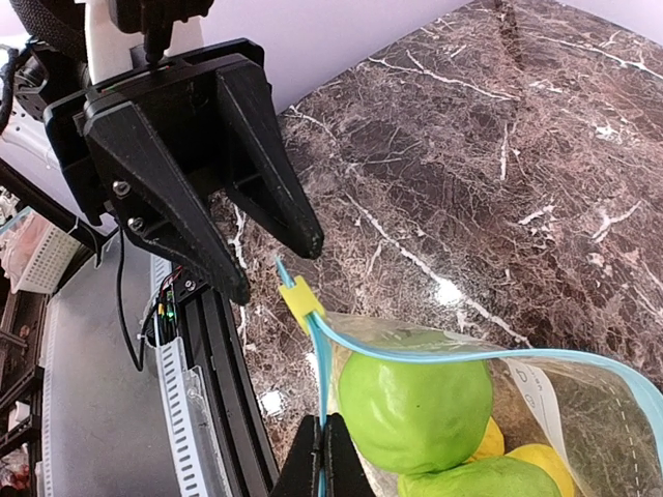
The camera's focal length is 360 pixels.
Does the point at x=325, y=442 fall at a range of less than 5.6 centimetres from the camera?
No

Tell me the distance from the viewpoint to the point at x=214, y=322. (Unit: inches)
Roughly 15.5 inches

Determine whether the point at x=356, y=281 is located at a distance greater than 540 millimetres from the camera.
No

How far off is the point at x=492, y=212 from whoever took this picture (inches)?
Roughly 12.1 inches

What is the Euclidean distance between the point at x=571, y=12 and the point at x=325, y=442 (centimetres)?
Roughly 67.8 centimetres

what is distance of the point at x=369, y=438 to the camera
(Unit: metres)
Roughly 0.140 metres

